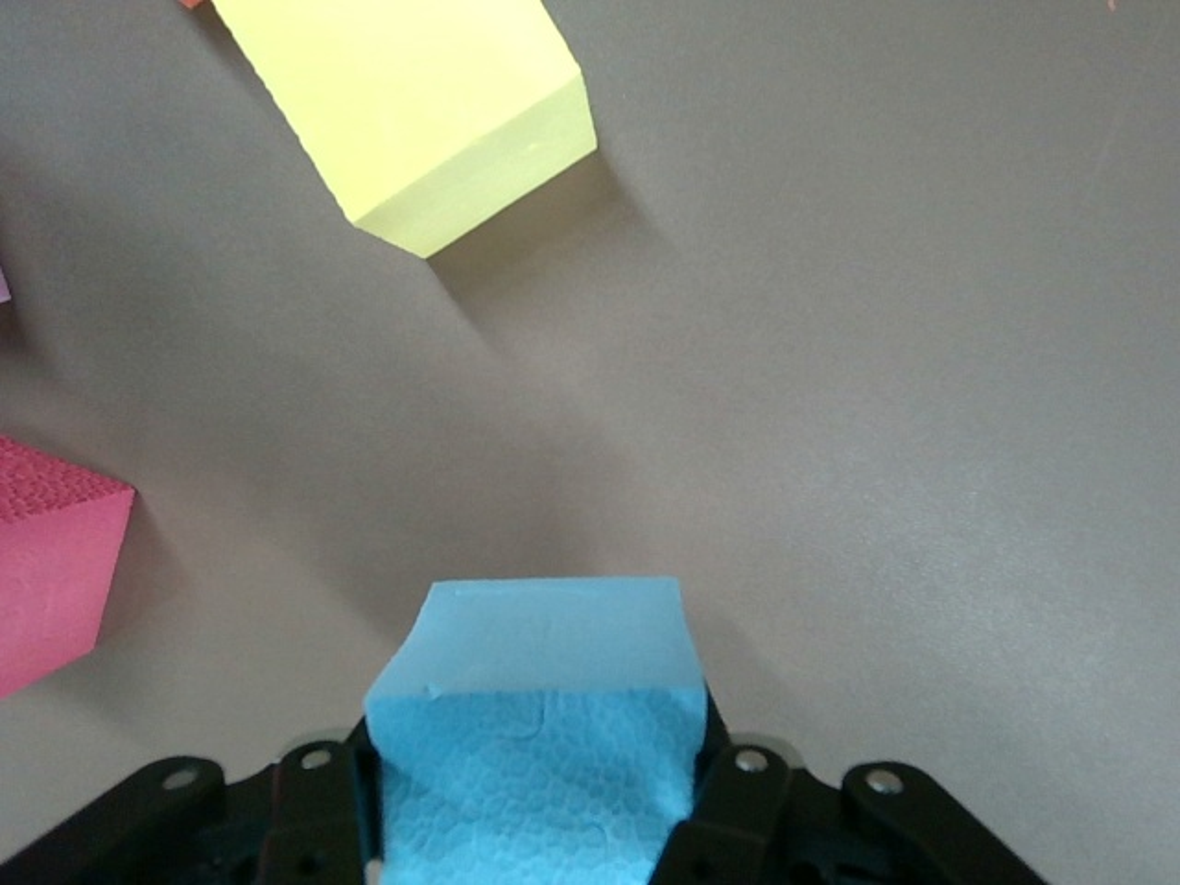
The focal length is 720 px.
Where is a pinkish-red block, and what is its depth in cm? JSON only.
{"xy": [63, 515], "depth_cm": 20.6}
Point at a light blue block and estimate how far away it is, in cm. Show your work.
Pixel: (535, 714)
Edge pixels: (369, 731), (703, 731)
Span in the image = 703 - 369 = 334 px
Actual span ≈ 5.6 cm
Distance = focal length × actual span / span in the image = 720 × 5.6 / 334 = 12.1 cm
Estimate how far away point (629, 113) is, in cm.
20.9
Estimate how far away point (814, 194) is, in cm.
20.9
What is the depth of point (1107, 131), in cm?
20.1
